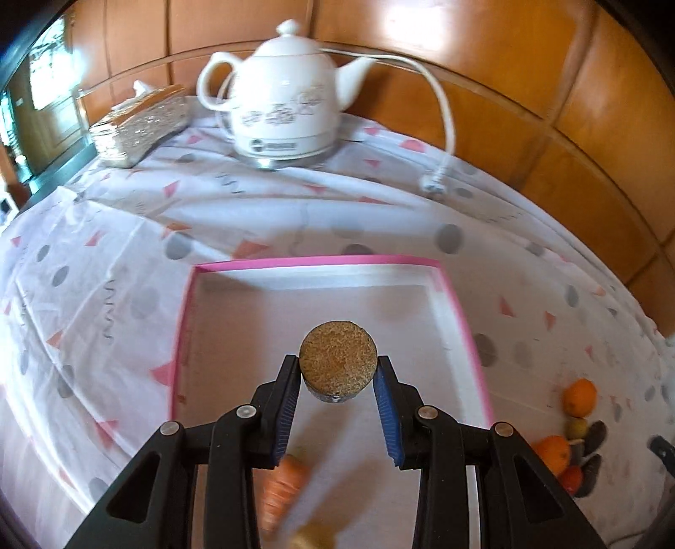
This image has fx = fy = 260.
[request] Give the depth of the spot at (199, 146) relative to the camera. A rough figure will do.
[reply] About 0.32 m.
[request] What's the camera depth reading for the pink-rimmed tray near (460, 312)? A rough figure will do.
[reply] About 0.17 m.
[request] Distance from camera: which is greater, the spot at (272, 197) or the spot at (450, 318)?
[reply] The spot at (272, 197).
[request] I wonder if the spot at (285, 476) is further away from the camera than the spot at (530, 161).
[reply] No.
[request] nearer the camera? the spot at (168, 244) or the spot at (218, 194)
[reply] The spot at (168, 244).
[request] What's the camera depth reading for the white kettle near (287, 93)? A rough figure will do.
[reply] About 0.22 m.
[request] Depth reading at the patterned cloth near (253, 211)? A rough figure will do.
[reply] About 0.23 m.
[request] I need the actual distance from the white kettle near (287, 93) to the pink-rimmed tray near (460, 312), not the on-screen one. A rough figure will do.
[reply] About 0.28 m.
